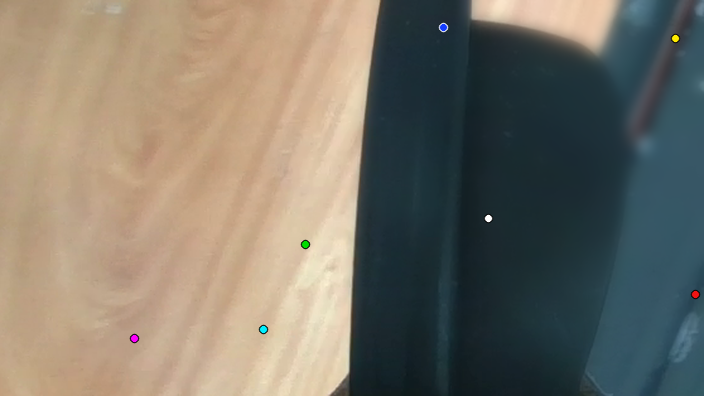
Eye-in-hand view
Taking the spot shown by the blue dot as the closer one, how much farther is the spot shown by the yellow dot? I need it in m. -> 0.310 metres
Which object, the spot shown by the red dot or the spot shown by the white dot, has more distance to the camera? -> the spot shown by the red dot
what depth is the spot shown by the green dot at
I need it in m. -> 0.374 metres
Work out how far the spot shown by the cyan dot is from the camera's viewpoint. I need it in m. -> 0.376 metres
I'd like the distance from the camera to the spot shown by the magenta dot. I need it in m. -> 0.368 metres
